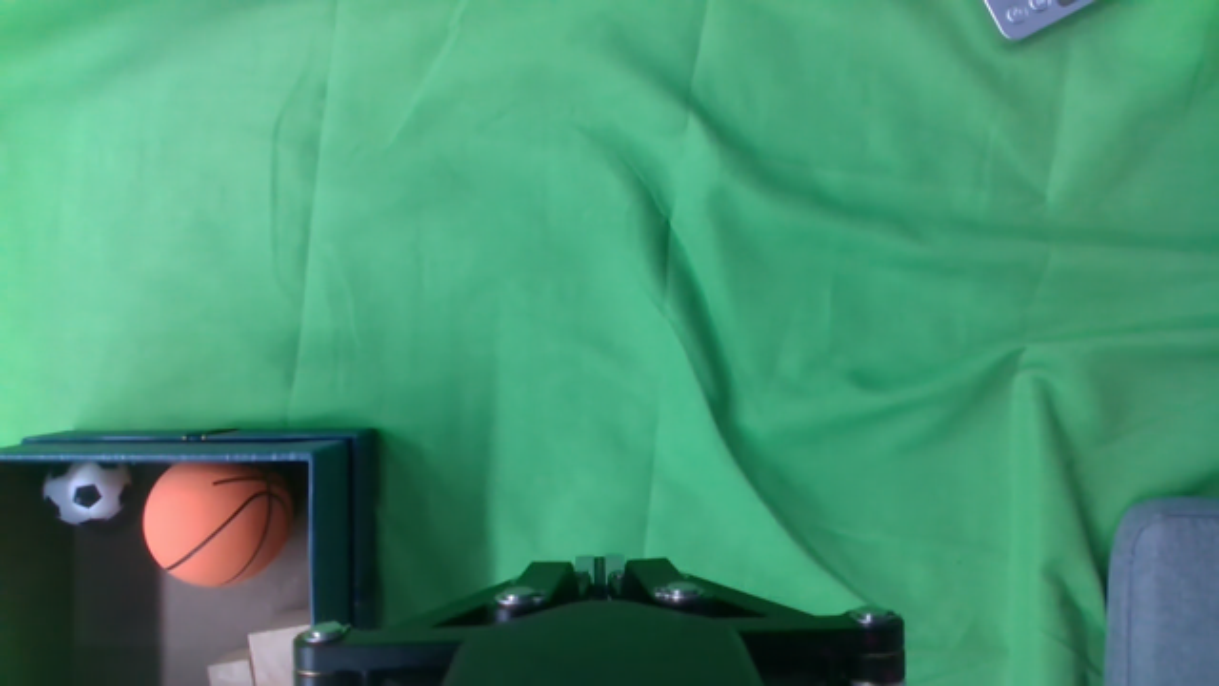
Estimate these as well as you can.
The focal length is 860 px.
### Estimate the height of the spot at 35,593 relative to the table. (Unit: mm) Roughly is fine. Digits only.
38

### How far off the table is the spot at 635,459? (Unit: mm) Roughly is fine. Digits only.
0

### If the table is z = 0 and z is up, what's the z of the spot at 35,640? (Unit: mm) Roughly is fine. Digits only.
35

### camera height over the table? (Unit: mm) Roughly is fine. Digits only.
425

